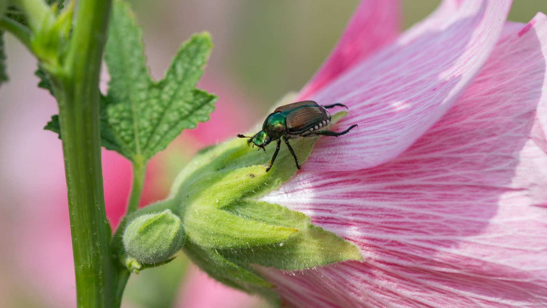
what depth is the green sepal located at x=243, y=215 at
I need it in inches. 4.3 inches.
